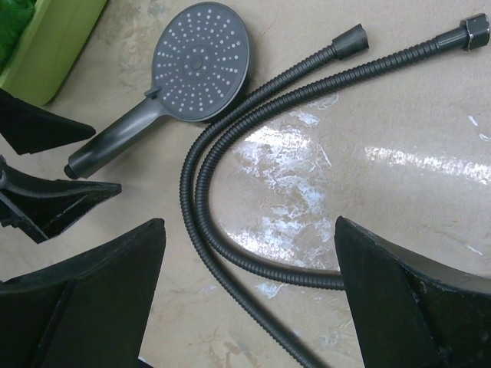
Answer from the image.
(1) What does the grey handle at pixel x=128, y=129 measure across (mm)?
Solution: about 29 millimetres
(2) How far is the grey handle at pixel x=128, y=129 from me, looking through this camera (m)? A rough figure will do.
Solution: about 0.33 metres
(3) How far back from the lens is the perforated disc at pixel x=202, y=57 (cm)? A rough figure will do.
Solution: about 30 centimetres
